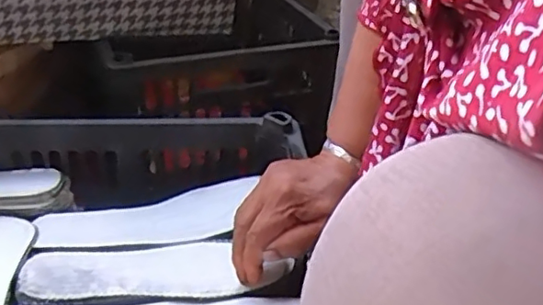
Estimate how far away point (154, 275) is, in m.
0.490
